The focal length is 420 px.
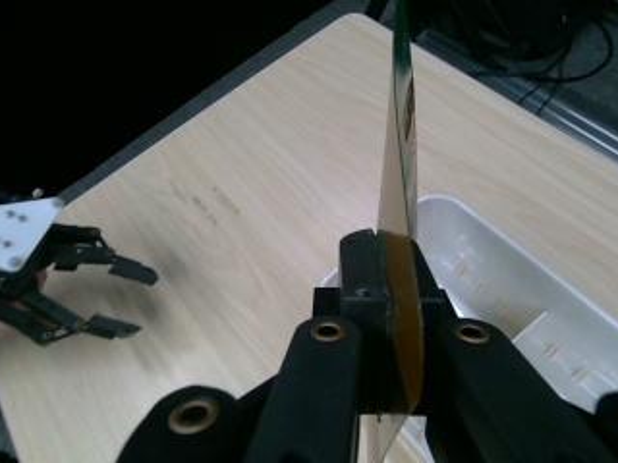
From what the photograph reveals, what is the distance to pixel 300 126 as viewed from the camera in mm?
504

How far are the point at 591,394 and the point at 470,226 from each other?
0.158m

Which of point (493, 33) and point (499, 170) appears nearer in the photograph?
point (499, 170)

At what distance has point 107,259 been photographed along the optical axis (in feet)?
1.243

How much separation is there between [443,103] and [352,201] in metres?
0.166

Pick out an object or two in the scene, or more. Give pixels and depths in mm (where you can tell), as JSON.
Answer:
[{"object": "pouch", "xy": [396, 164]}, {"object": "tray", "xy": [541, 290], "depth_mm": 291}]

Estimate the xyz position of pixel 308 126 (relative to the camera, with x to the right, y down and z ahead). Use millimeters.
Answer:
(-1, -126, 501)

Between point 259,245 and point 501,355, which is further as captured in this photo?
point 259,245

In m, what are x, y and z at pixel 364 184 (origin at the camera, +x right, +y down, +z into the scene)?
(0.059, -0.051, 0.448)

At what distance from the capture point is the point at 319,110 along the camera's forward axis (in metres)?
0.509

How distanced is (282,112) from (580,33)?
1.361 m

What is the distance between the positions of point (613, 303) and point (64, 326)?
0.455 meters

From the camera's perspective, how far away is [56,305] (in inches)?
13.63

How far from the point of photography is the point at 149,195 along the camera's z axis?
0.499 metres

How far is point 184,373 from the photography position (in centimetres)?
39.1

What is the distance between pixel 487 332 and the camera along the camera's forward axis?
2.76 inches

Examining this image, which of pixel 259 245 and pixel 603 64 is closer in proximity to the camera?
pixel 259 245

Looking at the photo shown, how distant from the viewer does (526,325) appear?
0.328 metres
